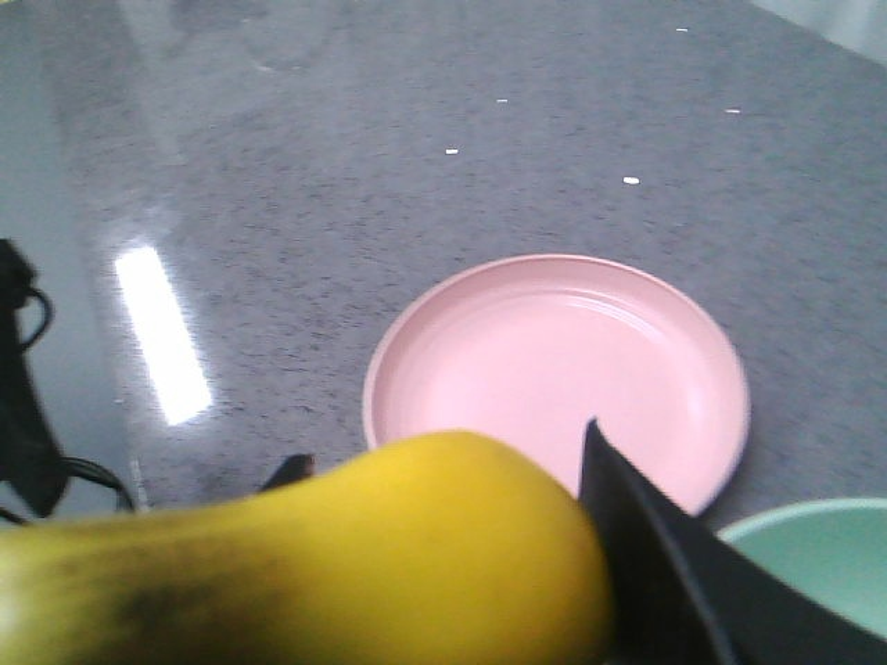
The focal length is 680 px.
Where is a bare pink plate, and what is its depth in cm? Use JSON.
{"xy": [521, 347], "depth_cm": 40.2}
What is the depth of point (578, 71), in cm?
59.3
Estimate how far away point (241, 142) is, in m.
0.579
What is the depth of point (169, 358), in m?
0.432
